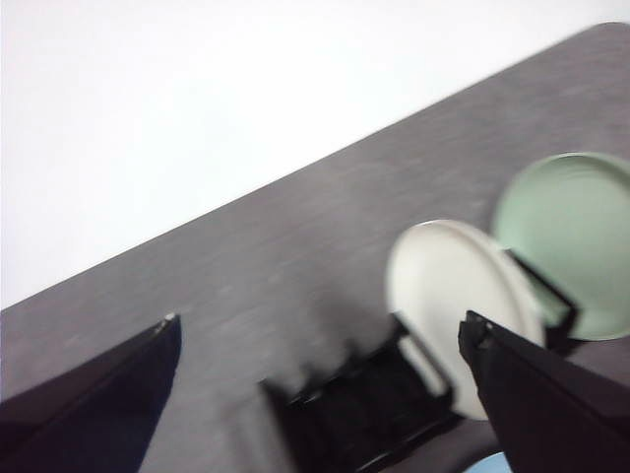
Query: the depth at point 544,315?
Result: 49.3 cm, roughly.
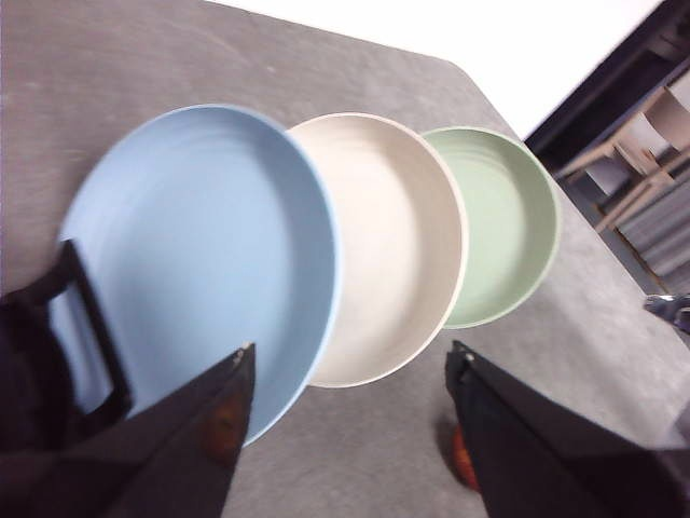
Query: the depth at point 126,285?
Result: 32.1 cm, roughly.
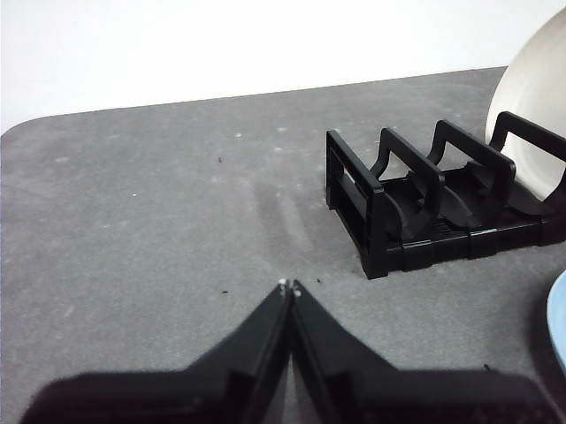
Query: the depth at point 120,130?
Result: 62.6 cm, roughly.
